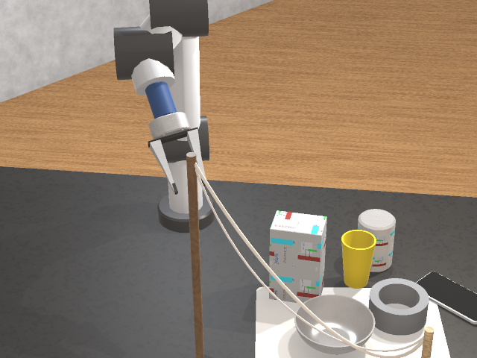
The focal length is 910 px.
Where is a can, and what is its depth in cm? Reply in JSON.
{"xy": [382, 235], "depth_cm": 179.9}
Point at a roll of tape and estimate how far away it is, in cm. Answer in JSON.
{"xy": [399, 295], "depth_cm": 175.2}
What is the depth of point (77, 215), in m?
2.039
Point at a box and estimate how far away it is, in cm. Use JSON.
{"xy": [297, 255], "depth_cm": 170.8}
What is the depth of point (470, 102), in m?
3.970
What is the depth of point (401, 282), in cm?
174.1
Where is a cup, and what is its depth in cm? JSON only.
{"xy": [357, 257], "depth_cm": 175.5}
